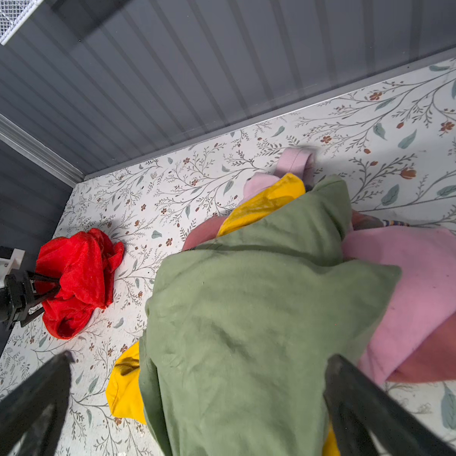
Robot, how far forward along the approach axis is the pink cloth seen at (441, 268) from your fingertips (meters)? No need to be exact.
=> 0.13 meters.
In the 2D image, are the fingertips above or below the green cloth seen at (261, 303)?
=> In the 2D image, the fingertips are below the green cloth seen at (261, 303).
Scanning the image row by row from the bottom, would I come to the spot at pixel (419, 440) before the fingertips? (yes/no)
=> Yes.
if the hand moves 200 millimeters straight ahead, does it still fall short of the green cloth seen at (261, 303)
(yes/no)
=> no
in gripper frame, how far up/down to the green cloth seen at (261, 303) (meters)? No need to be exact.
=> You'd move 0.07 meters down.
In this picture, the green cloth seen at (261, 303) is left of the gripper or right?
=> It's right for the green cloth seen at (261, 303).
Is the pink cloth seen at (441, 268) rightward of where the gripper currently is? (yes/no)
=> yes
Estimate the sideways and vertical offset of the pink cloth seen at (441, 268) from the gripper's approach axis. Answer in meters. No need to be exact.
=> It's 0.23 meters right and 0.05 meters down in the gripper's frame.
